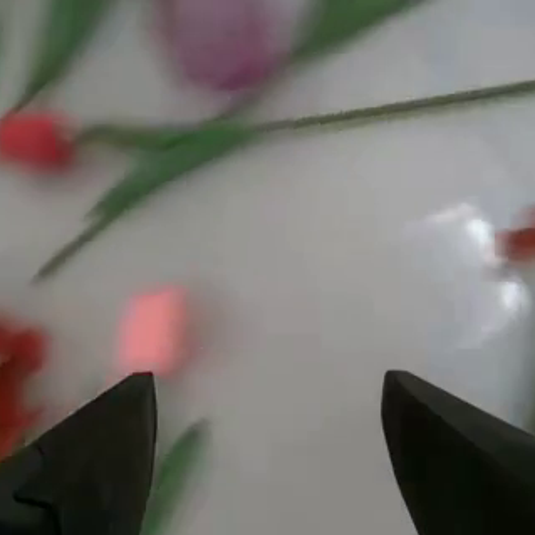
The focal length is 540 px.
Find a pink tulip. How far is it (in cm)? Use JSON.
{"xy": [225, 52], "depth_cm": 25.5}
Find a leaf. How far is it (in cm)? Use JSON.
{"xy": [326, 32], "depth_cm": 27.6}
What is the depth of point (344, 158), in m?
0.272
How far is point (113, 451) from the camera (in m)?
0.074
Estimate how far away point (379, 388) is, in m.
0.250
